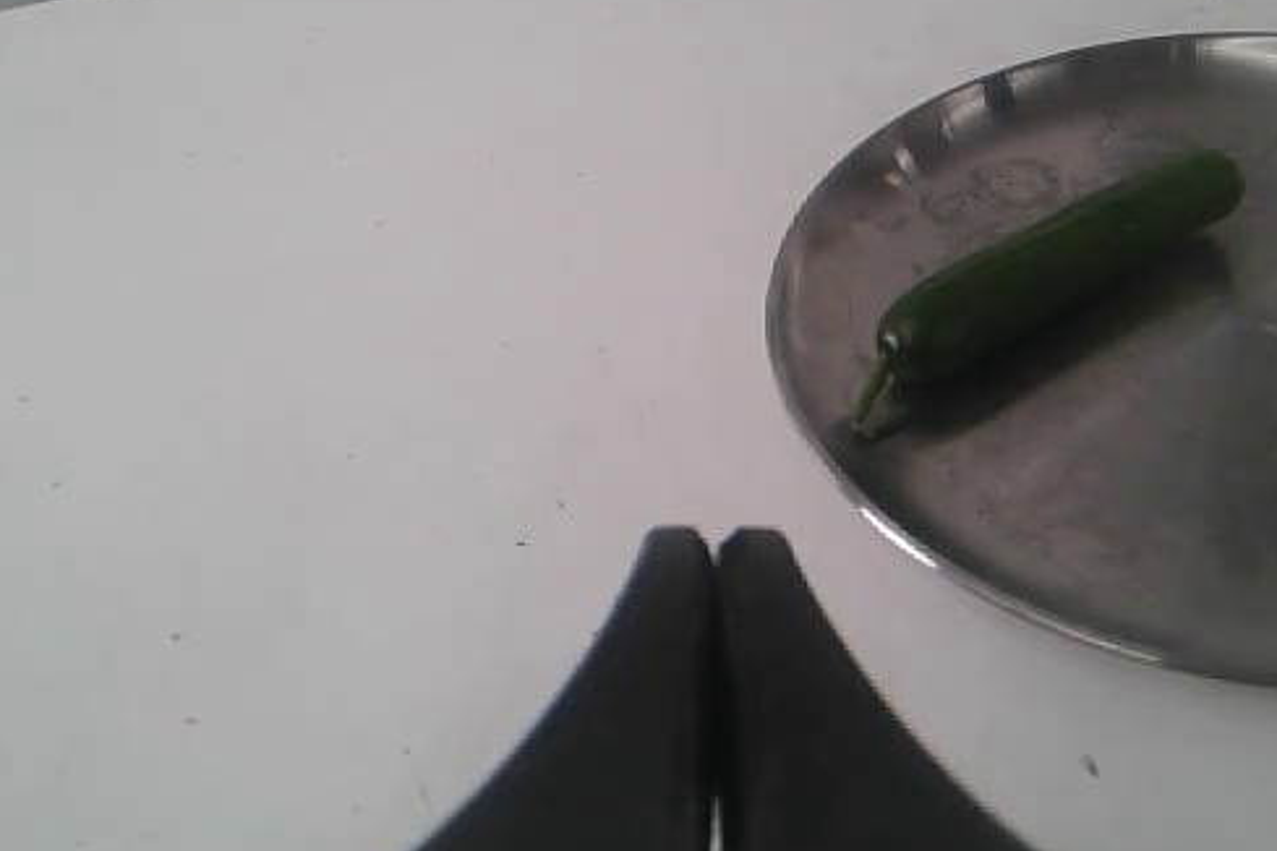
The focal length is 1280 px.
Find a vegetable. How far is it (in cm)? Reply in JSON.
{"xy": [996, 296], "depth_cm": 30.1}
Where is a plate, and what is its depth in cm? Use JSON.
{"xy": [1257, 468], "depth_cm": 27.6}
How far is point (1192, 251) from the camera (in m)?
0.338
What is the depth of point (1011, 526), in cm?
27.3
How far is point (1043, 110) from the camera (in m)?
0.400
